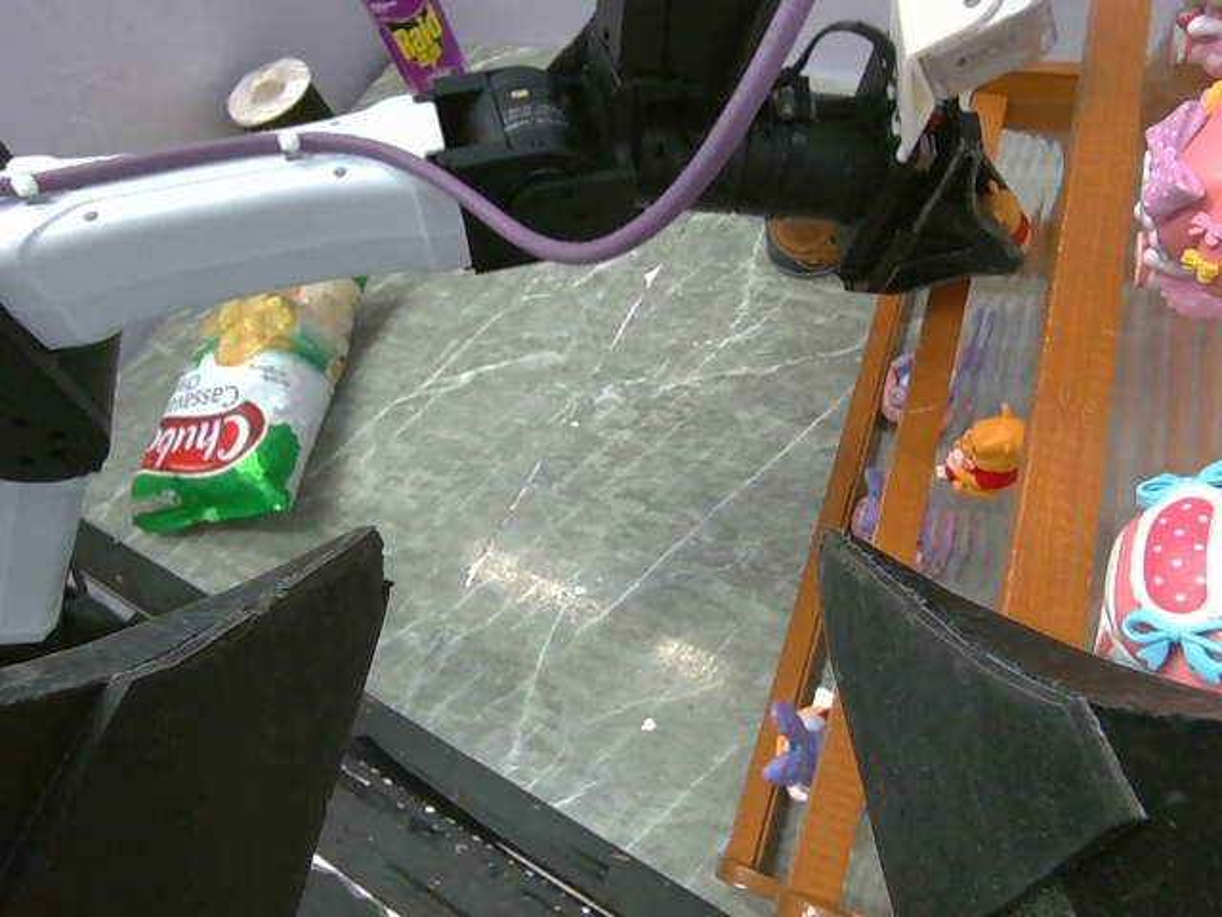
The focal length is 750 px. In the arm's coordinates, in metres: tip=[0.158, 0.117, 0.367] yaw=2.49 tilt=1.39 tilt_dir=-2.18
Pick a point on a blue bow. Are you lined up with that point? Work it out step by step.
Blue bow: pixel (1159, 631)
Spot straight below the gripper: (761, 765)
Error right in the image ≈ 0.105 m
Error up in the image ≈ -0.016 m (as if seen from straight overhead; perspective puts the point's pixel above the landing spot)
Image right, in the arm's axes = (cos(yaw), sin(yaw)) = (cos(2.49), sin(2.49)) = (-0.795, 0.606)
Image up, in the arm's axes = (-sin(yaw), cos(yaw)) = (-0.606, -0.795)
Move = error right × image right + error up × image up = 0.105 × (-0.795, 0.606) + (-0.016) × (-0.606, -0.795) = (-0.074, 0.076) m
Target = tip + move = (0.158, 0.117) + (-0.074, 0.076) = (0.084, 0.193) m
Length of the move = √((-0.074)² + 0.076²) = 0.106 m
Lined up (within 0.02 m)? 0.106 ≥ 0.02, so no
